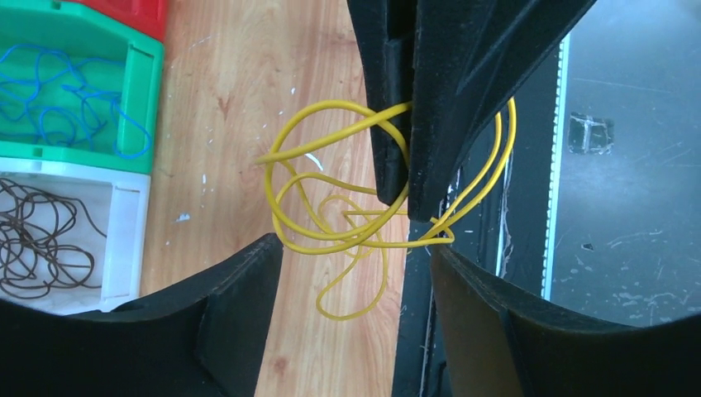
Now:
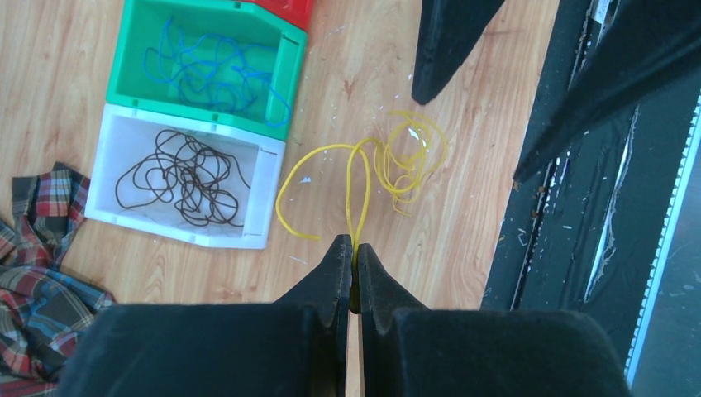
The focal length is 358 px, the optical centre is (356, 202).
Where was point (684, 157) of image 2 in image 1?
[553, 153]
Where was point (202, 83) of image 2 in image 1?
[21, 109]
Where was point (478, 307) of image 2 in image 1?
[396, 328]
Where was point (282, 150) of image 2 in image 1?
[146, 186]
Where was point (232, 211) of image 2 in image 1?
[86, 269]
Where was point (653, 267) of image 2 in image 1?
[545, 258]
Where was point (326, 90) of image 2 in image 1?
[196, 110]
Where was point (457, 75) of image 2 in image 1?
[343, 86]
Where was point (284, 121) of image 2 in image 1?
[144, 150]
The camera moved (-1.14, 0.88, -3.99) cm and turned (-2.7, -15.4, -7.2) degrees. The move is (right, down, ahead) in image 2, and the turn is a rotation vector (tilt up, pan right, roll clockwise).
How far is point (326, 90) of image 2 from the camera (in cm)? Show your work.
Match in image 1: (196, 110)
Lens distortion: small
Corrected for the turn = (196, 110) rotated by (2.7, 15.4, 7.2) degrees = (312, 87)
Parallax in x = 312 - 326 = -14 px
Pixels from centre = 312 - 356 = -44 px
Depth = (focal length * move right - pixels from centre * move ahead) / parallax = (358 * (-1.14) - (-44) * (-3.99)) / (-14) = (-408.12 - 175.56) / (-14) = -583.68 / (-14) = 41.7 cm
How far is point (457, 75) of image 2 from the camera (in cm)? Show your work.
Match in image 1: (343, 86)
Lens distortion: small
Corrected for the turn = (343, 86) rotated by (2.7, 15.4, 7.2) degrees = (458, 68)
Parallax in y = 68 - 75 = -7 px, too small to triangulate
Estimated depth ~ 39.6 cm
